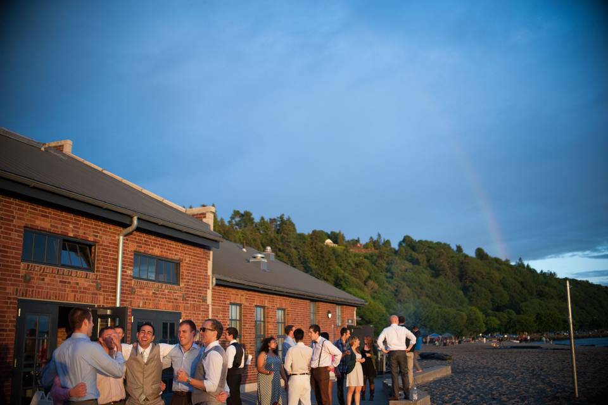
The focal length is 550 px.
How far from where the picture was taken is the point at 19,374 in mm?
8805

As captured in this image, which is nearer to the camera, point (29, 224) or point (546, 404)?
point (29, 224)

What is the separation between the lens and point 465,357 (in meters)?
35.2

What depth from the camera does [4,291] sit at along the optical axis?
344 inches

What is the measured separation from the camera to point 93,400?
4996 millimetres

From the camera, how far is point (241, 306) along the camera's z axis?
671 inches

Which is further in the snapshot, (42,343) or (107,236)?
(107,236)

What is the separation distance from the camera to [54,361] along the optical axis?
16.5 ft

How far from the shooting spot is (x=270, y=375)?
372 inches

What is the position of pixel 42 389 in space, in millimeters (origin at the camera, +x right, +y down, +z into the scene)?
(-3849, 2758, 8109)

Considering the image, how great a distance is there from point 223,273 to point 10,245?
801cm

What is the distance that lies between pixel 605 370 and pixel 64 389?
23166 mm

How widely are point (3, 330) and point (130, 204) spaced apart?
409 centimetres

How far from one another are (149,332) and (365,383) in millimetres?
10456

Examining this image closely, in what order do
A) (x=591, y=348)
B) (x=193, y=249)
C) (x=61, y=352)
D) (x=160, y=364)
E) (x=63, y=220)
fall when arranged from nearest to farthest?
(x=61, y=352)
(x=160, y=364)
(x=63, y=220)
(x=193, y=249)
(x=591, y=348)

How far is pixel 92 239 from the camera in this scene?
10719 millimetres

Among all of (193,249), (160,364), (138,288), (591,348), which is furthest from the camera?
(591,348)

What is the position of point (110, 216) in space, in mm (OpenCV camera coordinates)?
(-3831, 270, 10898)

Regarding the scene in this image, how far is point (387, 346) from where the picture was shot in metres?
11.2

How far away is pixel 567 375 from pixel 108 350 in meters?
18.5

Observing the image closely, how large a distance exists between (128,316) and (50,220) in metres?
2.85

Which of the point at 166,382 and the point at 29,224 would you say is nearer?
the point at 29,224

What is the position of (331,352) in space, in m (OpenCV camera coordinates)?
(0.48, 2.60, 9.55)
